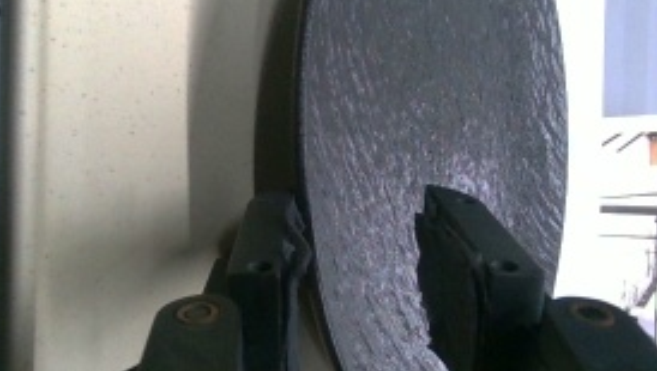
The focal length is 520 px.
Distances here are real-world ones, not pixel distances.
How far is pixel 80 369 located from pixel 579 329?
0.080 meters

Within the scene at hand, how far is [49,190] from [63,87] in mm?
18

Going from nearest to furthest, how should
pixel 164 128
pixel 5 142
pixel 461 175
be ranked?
1. pixel 5 142
2. pixel 164 128
3. pixel 461 175

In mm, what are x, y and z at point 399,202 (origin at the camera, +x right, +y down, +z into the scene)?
(22, 5, 164)

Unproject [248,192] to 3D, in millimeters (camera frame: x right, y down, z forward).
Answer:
(-19, 2, 120)

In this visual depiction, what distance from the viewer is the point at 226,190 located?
0.117 m

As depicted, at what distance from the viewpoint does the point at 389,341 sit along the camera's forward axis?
0.499ft

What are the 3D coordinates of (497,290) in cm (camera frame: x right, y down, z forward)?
(2.4, 1.5, 7.4)

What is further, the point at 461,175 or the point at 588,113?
the point at 588,113

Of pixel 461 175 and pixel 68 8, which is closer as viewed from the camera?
pixel 68 8

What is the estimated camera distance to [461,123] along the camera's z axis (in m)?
0.200

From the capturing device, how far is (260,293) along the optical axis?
0.237ft

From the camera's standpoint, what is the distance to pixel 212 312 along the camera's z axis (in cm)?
6.8

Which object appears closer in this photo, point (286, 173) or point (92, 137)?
point (92, 137)

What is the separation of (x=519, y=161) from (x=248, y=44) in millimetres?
158

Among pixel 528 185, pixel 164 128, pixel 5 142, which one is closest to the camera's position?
pixel 5 142

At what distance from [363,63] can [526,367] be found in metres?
0.093

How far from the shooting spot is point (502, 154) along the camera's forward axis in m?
0.226

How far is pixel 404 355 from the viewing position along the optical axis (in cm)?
15.7

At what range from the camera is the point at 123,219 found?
0.315 feet

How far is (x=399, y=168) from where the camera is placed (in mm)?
165

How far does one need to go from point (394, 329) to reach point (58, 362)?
9.5 centimetres
